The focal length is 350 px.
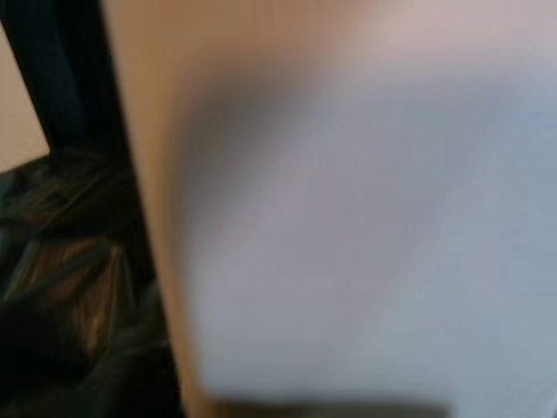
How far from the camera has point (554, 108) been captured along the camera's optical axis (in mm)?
67

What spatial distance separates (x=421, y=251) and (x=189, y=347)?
0.233 feet

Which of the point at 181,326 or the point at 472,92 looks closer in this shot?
the point at 472,92

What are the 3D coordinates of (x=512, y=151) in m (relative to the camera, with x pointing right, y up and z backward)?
(0.049, 0.011, -0.074)

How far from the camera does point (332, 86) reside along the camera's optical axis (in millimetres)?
75

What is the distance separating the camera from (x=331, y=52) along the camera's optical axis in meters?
0.073

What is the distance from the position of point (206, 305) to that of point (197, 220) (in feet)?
0.079

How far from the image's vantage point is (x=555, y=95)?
6.6 centimetres

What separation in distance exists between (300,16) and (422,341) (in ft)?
0.274

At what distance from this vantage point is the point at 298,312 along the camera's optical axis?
0.303 feet

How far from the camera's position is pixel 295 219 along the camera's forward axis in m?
0.085

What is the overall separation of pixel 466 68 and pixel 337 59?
2.6cm

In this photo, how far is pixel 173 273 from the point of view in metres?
0.091

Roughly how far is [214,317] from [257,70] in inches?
2.53

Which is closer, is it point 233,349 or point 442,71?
point 442,71

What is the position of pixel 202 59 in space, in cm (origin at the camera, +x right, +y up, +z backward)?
(-0.9, 1.8, -4.3)

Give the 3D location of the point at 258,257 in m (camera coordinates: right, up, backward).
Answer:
(-0.005, -0.013, -0.089)

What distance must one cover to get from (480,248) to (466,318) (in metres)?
0.019

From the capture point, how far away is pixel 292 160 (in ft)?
0.263

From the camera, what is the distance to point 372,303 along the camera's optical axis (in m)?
0.090
